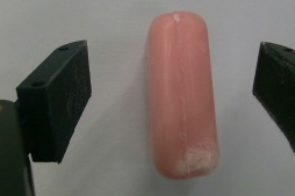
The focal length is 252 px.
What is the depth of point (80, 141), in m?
0.155
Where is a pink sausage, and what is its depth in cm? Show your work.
Pixel: (180, 95)
Edge pixels: (172, 13), (187, 177)
Apparent size = √((187 − 172)² + (177 − 13)²) = 165 px
Real size ≈ 7.6 cm
Depth = focal length × real size ÷ apparent size = 252 × 7.6 ÷ 165 = 11.6 cm
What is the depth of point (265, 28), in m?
0.186
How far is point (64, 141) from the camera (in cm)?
8.4
